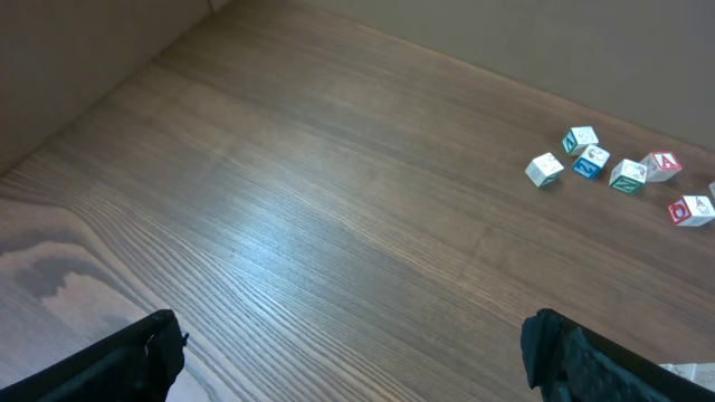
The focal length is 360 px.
is the spot at pixel (x=479, y=240) nearer to camera compared to the spot at pixel (x=466, y=76) Answer: yep
What's the distance from my viewpoint to the spot at pixel (x=619, y=220)? Answer: about 0.479 m
What's the z-distance of the spot at pixel (x=78, y=103) from the camera? Answer: about 0.573 m
How far away from the viewer does the spot at pixel (x=385, y=269) sit? Answer: about 0.447 m
